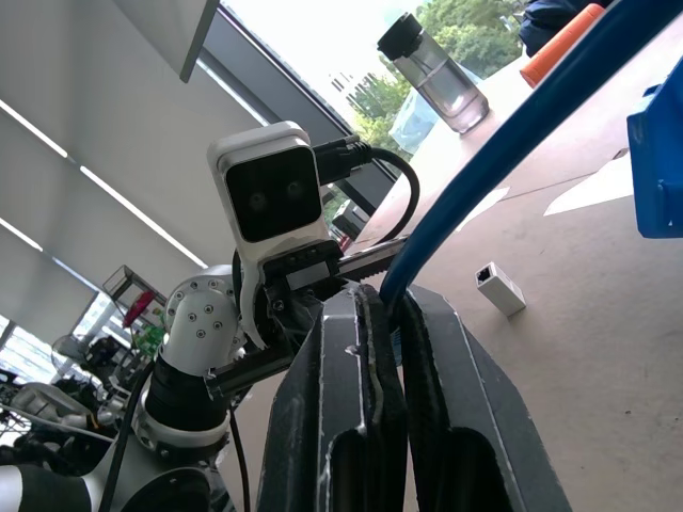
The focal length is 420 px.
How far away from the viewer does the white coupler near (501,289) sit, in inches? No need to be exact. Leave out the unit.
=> 12
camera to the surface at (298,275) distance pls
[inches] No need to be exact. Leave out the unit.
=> 8
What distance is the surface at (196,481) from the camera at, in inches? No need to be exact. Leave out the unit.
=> 12
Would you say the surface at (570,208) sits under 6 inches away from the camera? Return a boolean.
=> False
